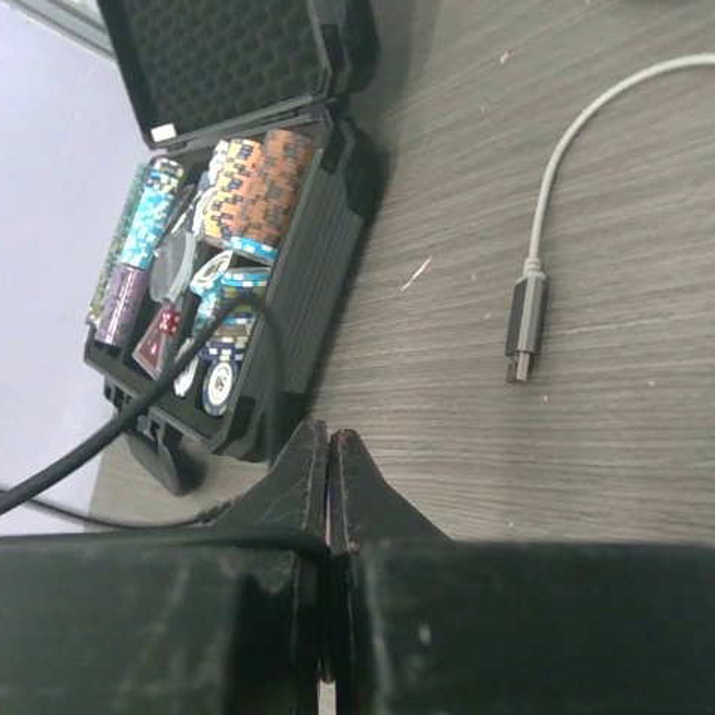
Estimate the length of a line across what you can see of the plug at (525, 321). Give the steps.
Actual span ≈ 5.5 cm
Edges: (517, 381), (535, 259)
Span in the image = √((535 - 517)² + (381 - 259)²) = 123 px
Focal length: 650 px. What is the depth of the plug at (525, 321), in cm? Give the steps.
Depth = focal length · actual span / span in the image = 650 · 5.5 / 123 = 29.1 cm
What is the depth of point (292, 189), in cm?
37.4
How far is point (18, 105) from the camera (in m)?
0.703
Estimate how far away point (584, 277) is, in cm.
26.5
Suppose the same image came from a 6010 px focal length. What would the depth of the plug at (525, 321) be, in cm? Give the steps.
Depth = focal length · actual span / span in the image = 6010 · 5.5 / 123 = 268.7 cm
